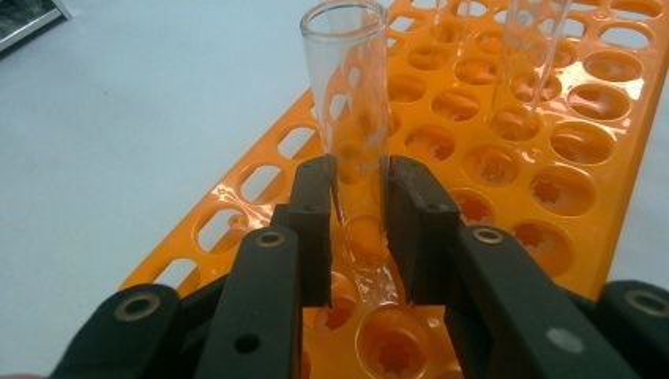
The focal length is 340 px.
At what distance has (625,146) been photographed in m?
0.114

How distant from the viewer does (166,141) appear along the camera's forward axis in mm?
219

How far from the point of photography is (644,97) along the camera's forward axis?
0.407ft

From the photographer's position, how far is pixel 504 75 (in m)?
0.114

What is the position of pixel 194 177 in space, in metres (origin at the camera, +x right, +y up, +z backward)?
(-0.080, 0.007, -0.198)

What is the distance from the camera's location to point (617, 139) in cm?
11.5

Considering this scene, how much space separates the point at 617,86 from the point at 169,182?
0.714 feet

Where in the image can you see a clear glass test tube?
[352,119]

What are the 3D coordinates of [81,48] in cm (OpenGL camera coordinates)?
(-22.2, 12.6, -30.0)

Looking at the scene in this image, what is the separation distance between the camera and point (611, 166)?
110 millimetres

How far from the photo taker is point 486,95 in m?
0.137

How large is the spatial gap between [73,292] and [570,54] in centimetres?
25.5

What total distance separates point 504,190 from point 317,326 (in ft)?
0.241

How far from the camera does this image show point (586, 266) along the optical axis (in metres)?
0.094

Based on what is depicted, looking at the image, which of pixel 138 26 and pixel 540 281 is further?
pixel 138 26

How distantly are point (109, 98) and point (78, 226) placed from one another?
11.1cm

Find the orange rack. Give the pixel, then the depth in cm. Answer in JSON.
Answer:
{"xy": [505, 158], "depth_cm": 12.1}

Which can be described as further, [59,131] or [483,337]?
[59,131]

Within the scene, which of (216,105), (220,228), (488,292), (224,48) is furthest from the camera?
(224,48)
